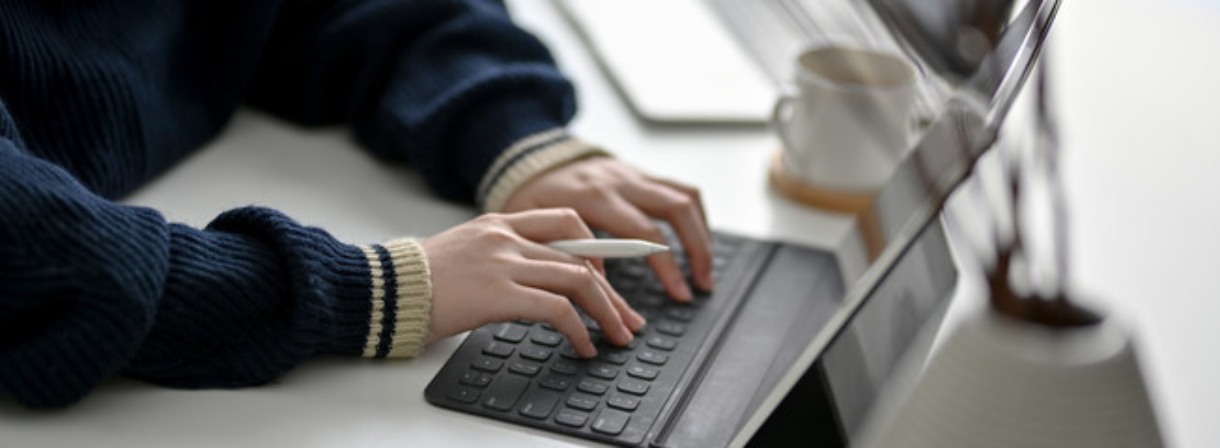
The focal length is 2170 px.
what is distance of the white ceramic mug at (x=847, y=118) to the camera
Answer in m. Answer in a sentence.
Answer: The range from the camera to the white ceramic mug at (x=847, y=118) is 1.65 m.
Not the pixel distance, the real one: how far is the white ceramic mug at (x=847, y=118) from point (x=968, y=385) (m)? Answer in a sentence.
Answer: The vector from the white ceramic mug at (x=847, y=118) to point (x=968, y=385) has a length of 0.61 m.
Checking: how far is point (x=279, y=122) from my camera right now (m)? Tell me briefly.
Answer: The depth of point (x=279, y=122) is 1.75 m.
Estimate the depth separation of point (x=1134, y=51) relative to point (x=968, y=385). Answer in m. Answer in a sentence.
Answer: The difference in camera distance, point (x=1134, y=51) minus point (x=968, y=385), is 0.96 m.
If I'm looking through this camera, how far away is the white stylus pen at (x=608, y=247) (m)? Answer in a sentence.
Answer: The white stylus pen at (x=608, y=247) is at a depth of 1.48 m.
